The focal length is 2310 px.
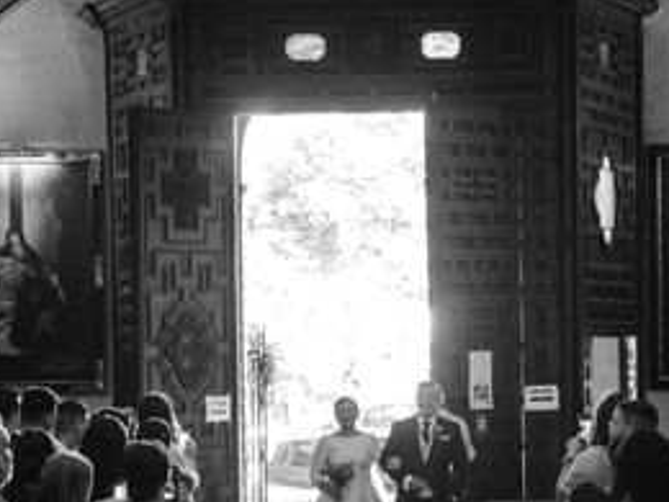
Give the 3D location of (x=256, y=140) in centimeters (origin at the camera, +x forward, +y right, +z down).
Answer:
(3479, -118, -165)

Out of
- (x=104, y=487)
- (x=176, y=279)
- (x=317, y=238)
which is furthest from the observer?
(x=317, y=238)

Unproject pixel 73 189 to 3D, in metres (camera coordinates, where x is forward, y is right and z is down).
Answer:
(21.48, -2.42, -0.57)

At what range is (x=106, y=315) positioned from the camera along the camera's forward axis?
70.2ft

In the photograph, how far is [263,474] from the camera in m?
20.8

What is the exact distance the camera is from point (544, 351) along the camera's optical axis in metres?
19.9

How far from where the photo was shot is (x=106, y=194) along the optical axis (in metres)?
21.5

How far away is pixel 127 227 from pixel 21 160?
4.91 ft

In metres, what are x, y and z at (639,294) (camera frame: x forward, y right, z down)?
(21.20, 2.80, 0.40)

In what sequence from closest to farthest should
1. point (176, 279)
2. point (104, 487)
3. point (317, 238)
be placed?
point (104, 487) → point (176, 279) → point (317, 238)

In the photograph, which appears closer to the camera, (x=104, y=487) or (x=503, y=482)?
(x=104, y=487)

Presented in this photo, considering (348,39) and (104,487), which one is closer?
(104,487)

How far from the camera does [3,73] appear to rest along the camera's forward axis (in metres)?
21.5

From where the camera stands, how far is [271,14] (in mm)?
20343

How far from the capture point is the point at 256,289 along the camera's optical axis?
33250 mm

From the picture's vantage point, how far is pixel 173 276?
19607 millimetres

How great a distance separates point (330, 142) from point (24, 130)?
12117mm

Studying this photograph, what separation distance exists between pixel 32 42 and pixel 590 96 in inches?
206

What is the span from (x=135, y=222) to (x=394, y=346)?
14.2 metres

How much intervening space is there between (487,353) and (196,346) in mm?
2485

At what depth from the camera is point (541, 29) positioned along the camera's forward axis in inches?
794

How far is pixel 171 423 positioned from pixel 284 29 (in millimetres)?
7623
